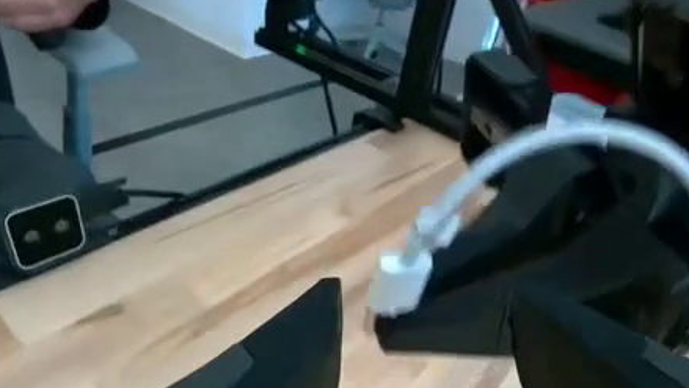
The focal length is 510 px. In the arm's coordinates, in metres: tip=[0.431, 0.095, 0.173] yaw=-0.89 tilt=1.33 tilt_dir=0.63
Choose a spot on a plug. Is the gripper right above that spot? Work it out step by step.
Plug: pixel (401, 281)
Where the gripper would land: below the image
Offset right in the image ≈ -0.003 m
Offset up in the image ≈ 0.023 m
Image right, in the arm's axes = (cos(yaw), sin(yaw)) = (cos(-0.89), sin(-0.89)) = (0.629, -0.777)
Image up, in the arm's axes = (-sin(yaw), cos(yaw)) = (0.777, 0.629)
Move = offset right × image right + offset up × image up = -0.003 × (0.629, -0.777) + 0.023 × (0.777, 0.629) = (0.016, 0.017) m
Goal = tip + move = (0.431, 0.095) + (0.016, 0.017) = (0.447, 0.112) m
Length of the move = √(0.016² + 0.017²) = 0.023 m
Lined up (within 0.02 m)? 0.023 ≥ 0.02, so no
